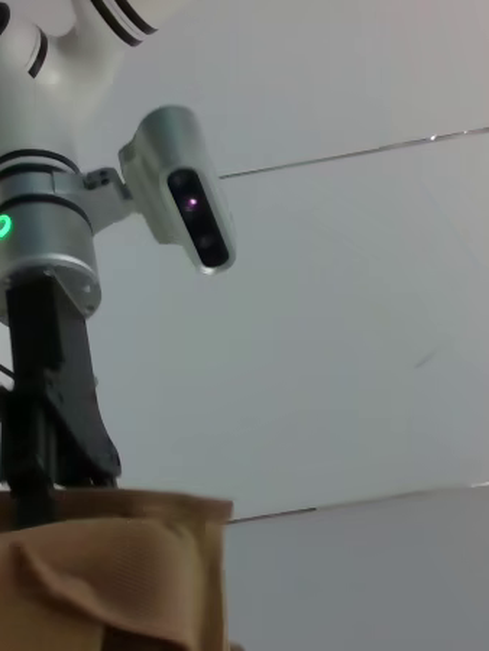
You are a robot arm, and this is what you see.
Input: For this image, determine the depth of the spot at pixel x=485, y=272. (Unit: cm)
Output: Estimated at 91.8 centimeters.
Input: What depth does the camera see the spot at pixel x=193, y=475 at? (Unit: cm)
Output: 100.7 centimeters.
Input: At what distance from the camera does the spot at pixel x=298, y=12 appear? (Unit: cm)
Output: Around 83.5 centimeters.
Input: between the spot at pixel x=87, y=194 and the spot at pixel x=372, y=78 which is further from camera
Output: The spot at pixel x=372, y=78 is the farther one.
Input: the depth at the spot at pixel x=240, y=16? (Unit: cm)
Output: It's roughly 83.6 centimeters from the lens.
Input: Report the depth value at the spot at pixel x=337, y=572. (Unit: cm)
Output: Roughly 92.1 centimeters.
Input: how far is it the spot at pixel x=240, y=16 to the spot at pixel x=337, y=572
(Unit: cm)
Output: That's roughly 56.3 centimeters.
